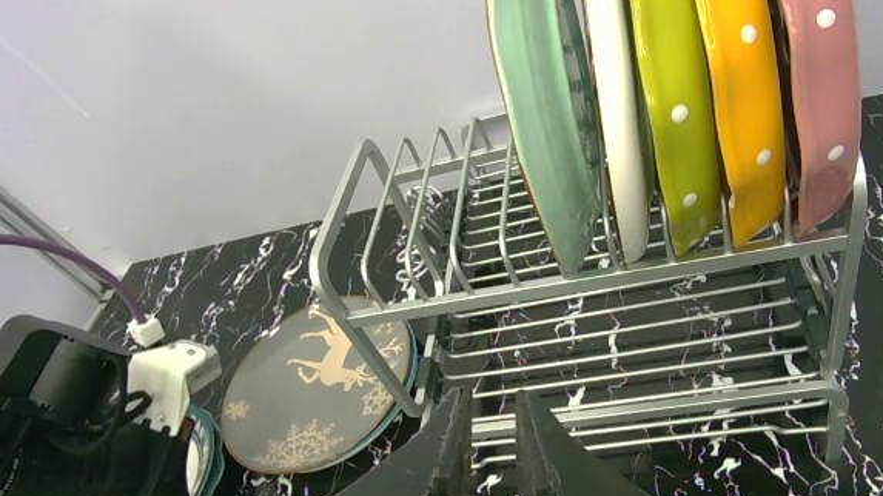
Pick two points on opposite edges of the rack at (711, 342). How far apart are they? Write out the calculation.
Physical span ≈ 31.7 cm
Edges: (310, 273), (848, 325)
Span in the image = √((848 − 310)² + (325 − 273)²) = 541 px
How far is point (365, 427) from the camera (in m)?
0.556
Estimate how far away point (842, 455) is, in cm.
43.1
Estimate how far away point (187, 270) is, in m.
0.884
